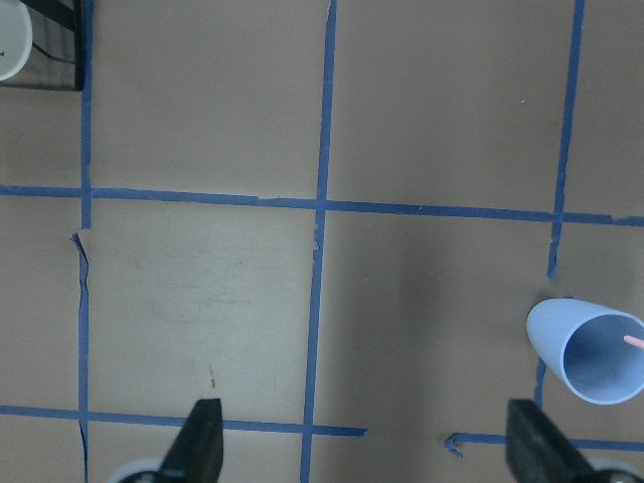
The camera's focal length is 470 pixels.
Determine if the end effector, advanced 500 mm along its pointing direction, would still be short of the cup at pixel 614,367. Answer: nope
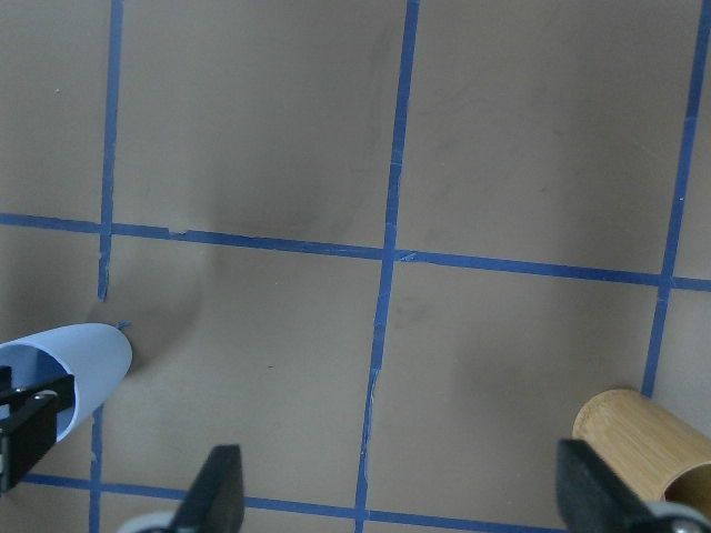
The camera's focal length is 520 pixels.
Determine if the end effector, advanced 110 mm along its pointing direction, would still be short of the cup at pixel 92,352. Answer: yep
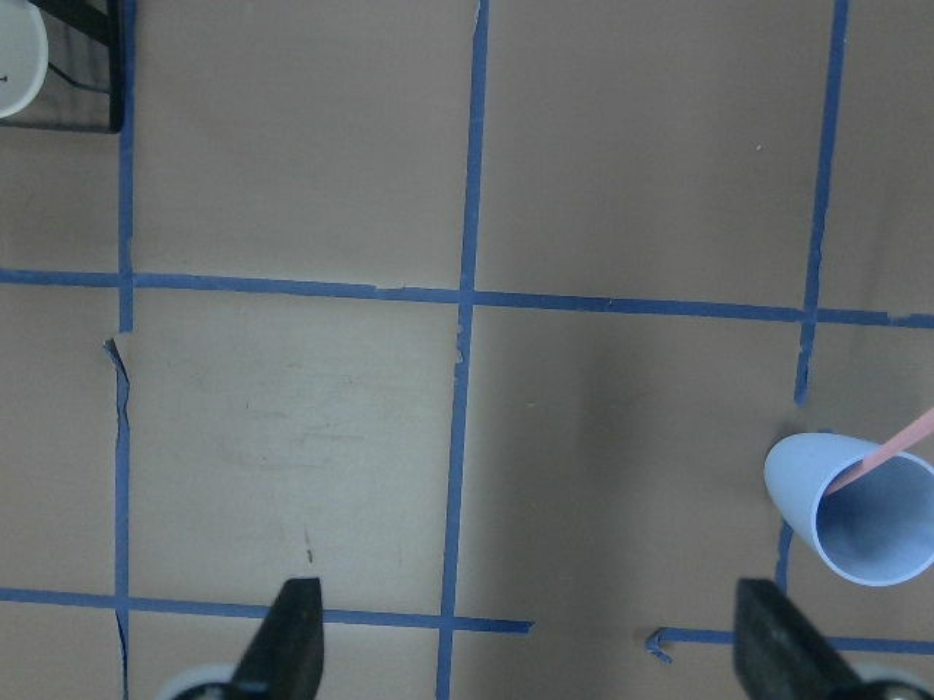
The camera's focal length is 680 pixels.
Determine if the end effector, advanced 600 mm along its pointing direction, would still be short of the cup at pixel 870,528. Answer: nope
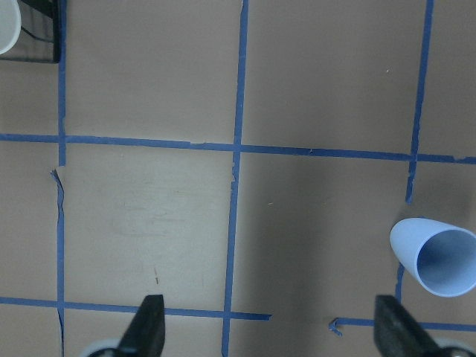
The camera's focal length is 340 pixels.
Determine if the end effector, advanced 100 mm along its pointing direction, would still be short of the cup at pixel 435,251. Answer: yep
